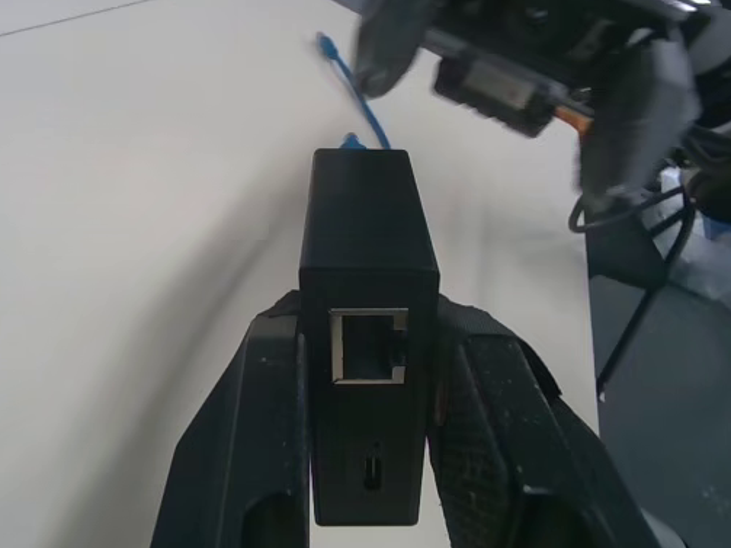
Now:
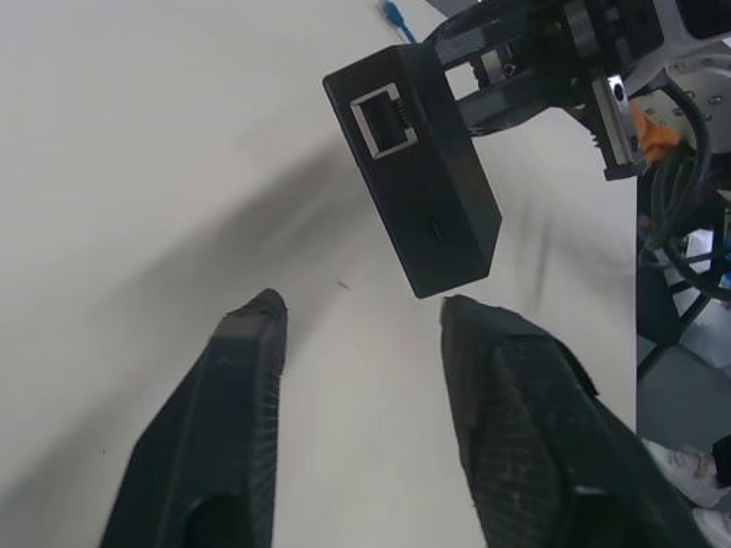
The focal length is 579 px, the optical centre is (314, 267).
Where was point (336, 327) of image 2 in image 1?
hidden
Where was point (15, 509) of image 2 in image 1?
out of view
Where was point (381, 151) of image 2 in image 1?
moved
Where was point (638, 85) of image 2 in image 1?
moved
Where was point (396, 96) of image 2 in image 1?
moved
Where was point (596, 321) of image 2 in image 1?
[548, 304]
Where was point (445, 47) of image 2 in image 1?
moved
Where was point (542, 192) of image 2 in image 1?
[477, 180]
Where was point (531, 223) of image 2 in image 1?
[467, 216]
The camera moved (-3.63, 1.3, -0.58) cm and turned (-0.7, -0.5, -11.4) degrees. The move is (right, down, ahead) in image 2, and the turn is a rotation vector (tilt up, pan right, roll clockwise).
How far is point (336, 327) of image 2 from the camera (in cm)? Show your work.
Match in image 1: hidden, so can't triangulate
Depth: about 22.9 cm
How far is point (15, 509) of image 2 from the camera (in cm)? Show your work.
Match in image 1: out of view, so can't triangulate
Depth: about 13.6 cm
